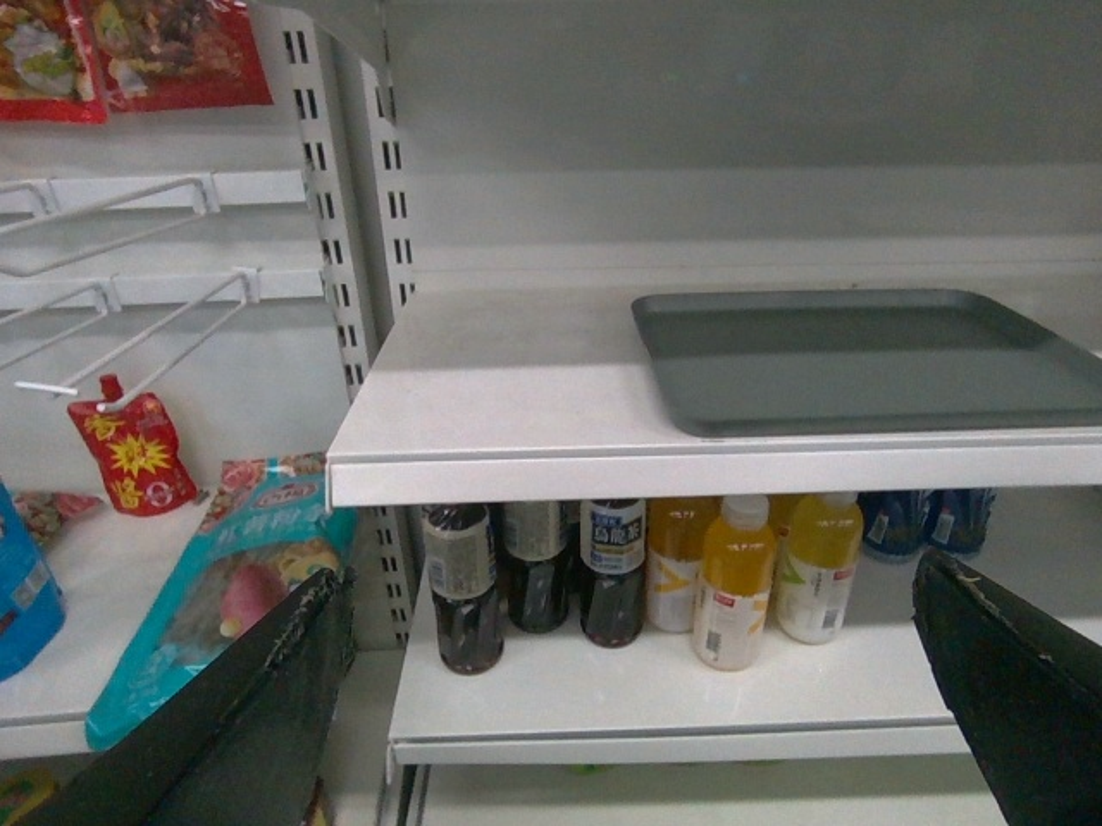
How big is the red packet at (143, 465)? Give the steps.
True span ≈ 13.1 cm
Endpoints: (118, 412), (165, 512)
Apparent span = √((165 − 118)² + (512 − 412)²) = 110 px
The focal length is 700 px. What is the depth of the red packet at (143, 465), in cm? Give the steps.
Depth = focal length × true span ÷ apparent span = 700 × 13.1 ÷ 110 = 83.4 cm
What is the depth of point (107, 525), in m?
0.80
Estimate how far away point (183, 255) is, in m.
0.72
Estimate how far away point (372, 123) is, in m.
0.68
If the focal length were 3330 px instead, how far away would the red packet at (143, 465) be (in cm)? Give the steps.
Depth = focal length × true span ÷ apparent span = 3330 × 13.1 ÷ 110 = 396.6 cm
